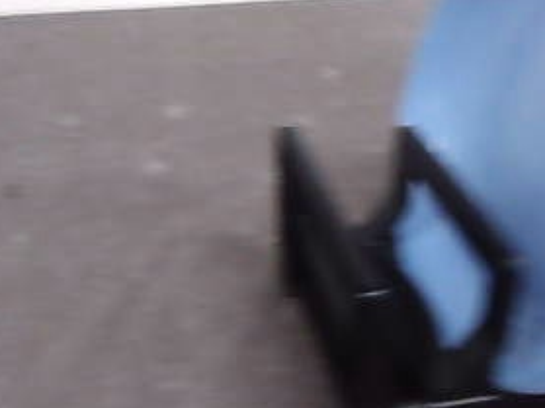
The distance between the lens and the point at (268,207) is 46.1 centimetres.
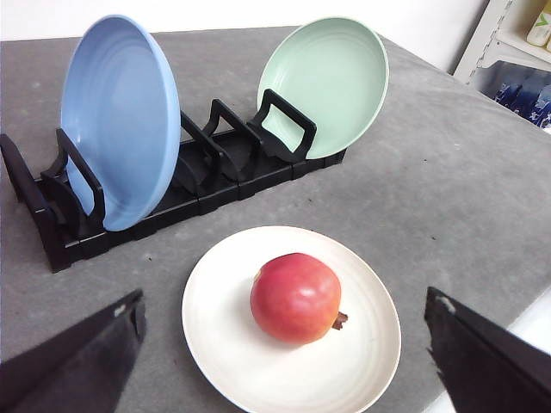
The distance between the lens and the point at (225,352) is 34.0 centimetres.
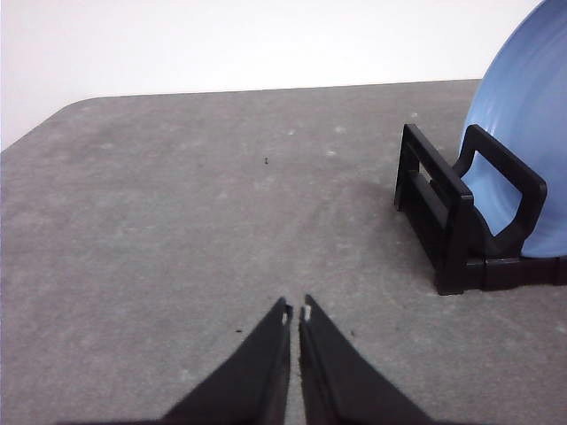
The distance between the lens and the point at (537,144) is 32.2 centimetres.
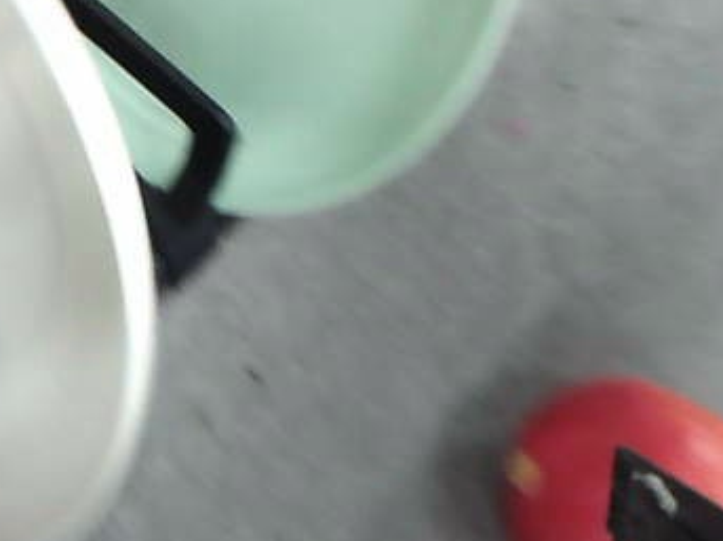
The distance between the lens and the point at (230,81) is 34.2 centimetres.
